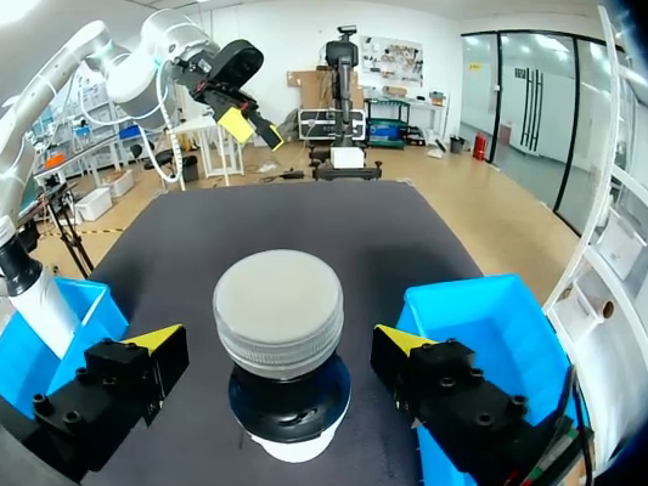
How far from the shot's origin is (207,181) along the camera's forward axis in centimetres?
257.8

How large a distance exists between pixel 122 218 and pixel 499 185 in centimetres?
436.2

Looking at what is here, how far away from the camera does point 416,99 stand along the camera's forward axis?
3749 mm

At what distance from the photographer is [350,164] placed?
7.861ft

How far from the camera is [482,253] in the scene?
166.8 centimetres

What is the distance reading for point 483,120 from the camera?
3.420 meters

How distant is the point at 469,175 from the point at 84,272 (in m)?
4.003

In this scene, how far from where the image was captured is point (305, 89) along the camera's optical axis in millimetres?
3255

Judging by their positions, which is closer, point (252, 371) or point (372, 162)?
point (252, 371)

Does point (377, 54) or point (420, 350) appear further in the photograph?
point (377, 54)

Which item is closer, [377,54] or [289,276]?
[289,276]

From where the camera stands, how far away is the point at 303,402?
7.8cm

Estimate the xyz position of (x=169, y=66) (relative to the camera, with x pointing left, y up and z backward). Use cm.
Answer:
(22.7, 27.7, -27.2)

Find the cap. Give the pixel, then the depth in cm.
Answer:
(279, 306), 6.5 cm

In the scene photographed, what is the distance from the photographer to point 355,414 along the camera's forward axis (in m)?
0.206

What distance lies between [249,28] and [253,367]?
440.3 centimetres

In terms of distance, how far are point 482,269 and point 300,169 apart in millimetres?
2097

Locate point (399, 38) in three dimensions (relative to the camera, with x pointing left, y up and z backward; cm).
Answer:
(-137.5, 332.3, -309.7)
